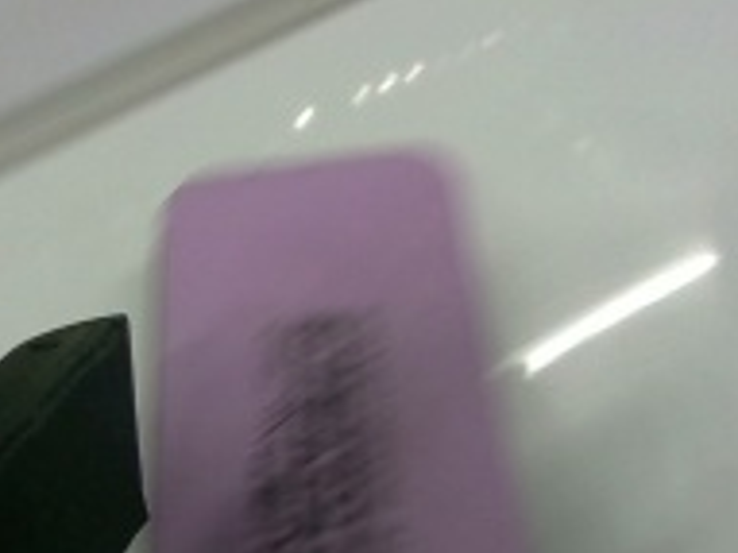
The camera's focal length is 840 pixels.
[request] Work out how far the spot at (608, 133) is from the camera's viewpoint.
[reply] about 181 millimeters
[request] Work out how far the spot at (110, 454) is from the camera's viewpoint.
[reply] about 86 millimeters
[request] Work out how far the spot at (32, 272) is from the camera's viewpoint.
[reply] about 174 millimeters
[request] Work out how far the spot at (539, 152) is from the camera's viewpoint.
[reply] about 180 millimeters
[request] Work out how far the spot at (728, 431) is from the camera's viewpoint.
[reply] about 142 millimeters
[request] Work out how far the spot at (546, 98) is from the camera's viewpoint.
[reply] about 188 millimeters
